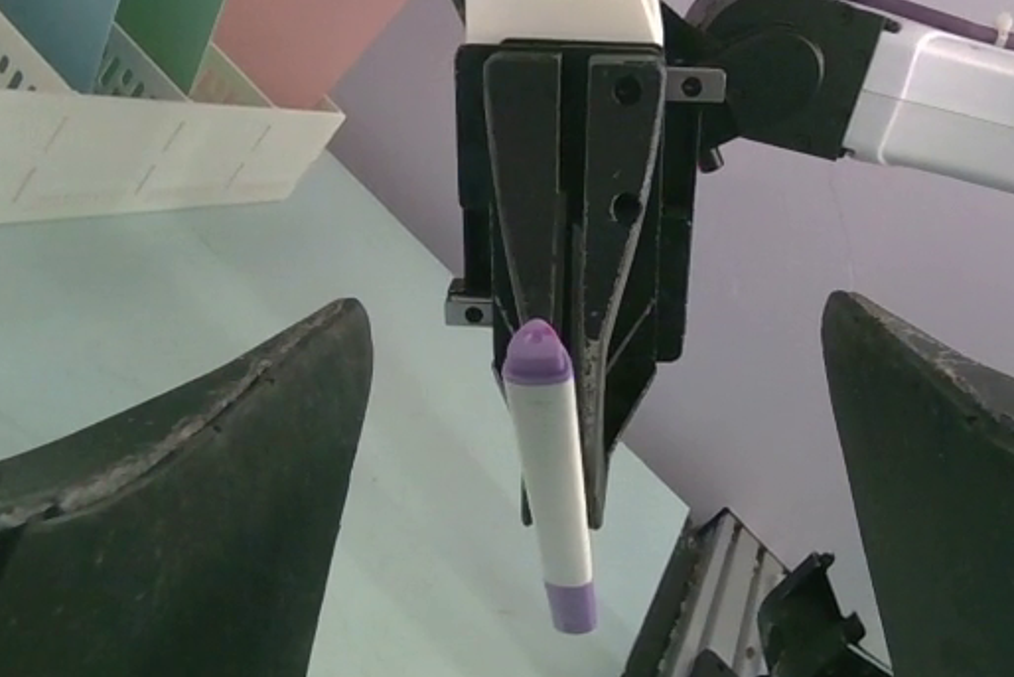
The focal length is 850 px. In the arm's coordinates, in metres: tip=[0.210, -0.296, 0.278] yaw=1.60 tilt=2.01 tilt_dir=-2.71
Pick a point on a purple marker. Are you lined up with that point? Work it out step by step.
Purple marker: pixel (539, 376)
Spot straight below the gripper: (540, 375)
Gap right in the picture ≈ 0.001 m
Gap up in the picture ≈ 0.005 m
Picture right, in the arm's axes = (cos(yaw), sin(yaw)) = (cos(1.60), sin(1.60)) = (-0.029, 1.000)
Picture up, in the arm's axes = (-sin(yaw), cos(yaw)) = (-1.000, -0.029)
Move = gap right × picture right + gap up × picture up = 0.001 × (-0.029, 1.000) + 0.005 × (-1.000, -0.029) = (-0.005, 0.001) m
Target = tip + move = (0.210, -0.296) + (-0.005, 0.001) = (0.205, -0.295) m
Length of the move = √((-0.005)² + 0.001²) = 0.005 m
Lined up (within 0.02 m)? 0.005 < 0.02, so yes
